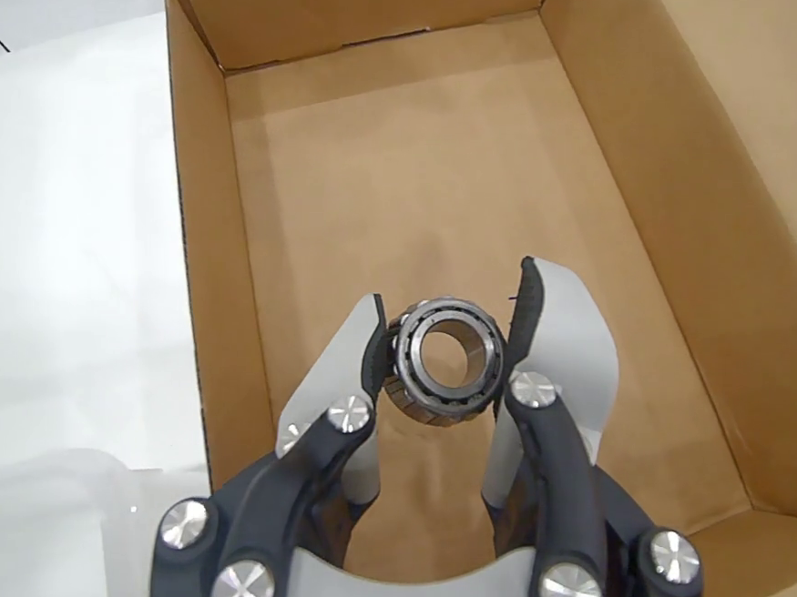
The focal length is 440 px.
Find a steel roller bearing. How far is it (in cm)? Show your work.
Location: (430, 402)
Opposite edges: (440, 425), (451, 297)
Size in pixels = √((451 − 440)² + (425 − 297)²) = 128 px
Real size ≈ 3.4 cm
Depth = focal length × real size / size in pixels = 440 × 3.4 / 128 = 11.7 cm
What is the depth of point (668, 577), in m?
0.063
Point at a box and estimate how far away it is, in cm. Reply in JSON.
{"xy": [406, 108], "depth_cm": 24.5}
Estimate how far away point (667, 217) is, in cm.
20.2
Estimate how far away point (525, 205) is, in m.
0.227
